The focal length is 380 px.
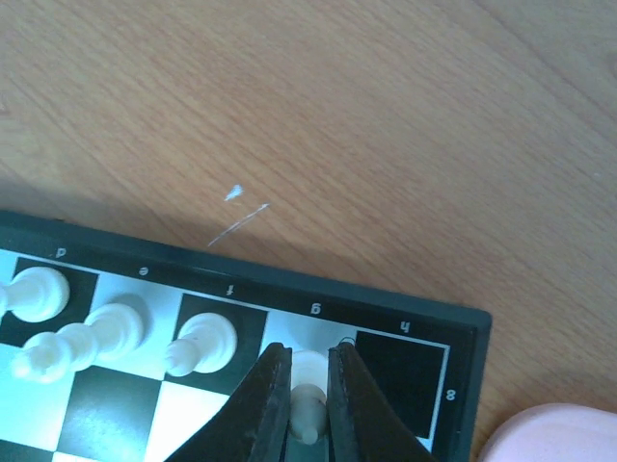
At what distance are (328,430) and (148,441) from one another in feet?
0.26

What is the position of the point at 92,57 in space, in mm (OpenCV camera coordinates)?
(-93, -75, 161)

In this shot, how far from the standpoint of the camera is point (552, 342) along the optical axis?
0.478 ft

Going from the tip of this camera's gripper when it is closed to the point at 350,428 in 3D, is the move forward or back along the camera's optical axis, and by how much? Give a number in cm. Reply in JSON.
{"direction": "back", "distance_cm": 4.0}

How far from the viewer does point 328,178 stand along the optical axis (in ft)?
0.50

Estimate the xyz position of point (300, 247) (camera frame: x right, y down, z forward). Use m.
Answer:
(-0.004, 0.007, 0.151)

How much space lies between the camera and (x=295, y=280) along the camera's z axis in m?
0.13

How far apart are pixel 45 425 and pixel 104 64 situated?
0.14 m

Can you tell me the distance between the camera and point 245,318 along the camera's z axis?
0.435 feet

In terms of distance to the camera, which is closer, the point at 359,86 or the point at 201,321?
the point at 201,321

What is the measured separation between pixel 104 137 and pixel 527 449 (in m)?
0.21

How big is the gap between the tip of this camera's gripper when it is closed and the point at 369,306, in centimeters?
4.3

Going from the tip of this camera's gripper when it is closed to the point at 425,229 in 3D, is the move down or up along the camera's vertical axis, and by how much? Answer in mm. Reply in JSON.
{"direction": "up", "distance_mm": 34}

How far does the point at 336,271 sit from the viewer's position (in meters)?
0.15

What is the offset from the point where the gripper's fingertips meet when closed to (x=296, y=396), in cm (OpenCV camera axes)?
(-0.4, 0.5, -0.8)

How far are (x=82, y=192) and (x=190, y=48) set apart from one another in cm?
7.6

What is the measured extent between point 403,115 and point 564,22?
79mm

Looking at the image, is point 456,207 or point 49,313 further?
point 456,207

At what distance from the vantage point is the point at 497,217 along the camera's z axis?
0.15 m

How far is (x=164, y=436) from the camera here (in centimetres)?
13.0

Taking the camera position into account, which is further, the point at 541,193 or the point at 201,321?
the point at 541,193

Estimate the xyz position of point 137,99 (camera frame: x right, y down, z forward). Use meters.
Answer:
(-0.073, -0.055, 0.159)

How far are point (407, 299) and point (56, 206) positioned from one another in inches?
5.73

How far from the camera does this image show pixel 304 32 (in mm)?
159

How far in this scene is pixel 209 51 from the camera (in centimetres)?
15.9
